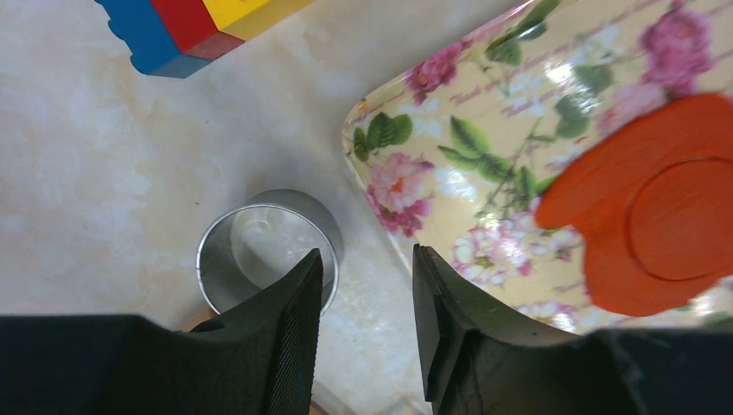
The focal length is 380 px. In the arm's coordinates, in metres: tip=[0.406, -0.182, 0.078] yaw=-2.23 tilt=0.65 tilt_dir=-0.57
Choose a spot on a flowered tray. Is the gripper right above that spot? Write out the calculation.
Flowered tray: pixel (464, 136)
Where the gripper would land: (379, 222)
Offset right in the picture ≈ 0.043 m
Offset up in the picture ≈ 0.046 m
Picture right, in the arm's axes = (cos(yaw), sin(yaw)) = (cos(-2.23), sin(-2.23)) = (-0.612, -0.790)
Picture up, in the arm's axes = (-sin(yaw), cos(yaw)) = (0.790, -0.612)
Move = offset right · picture right + offset up · picture up = 0.043 · (-0.612, -0.790) + 0.046 · (0.790, -0.612) = (0.010, -0.062) m
Goal = tip + move = (0.406, -0.182) + (0.010, -0.062) = (0.416, -0.244) m
Distance to move = √(0.010² + (-0.062)²) = 0.063 m
Lined up (within 0.02 m)? 0.063 ≥ 0.02, so no
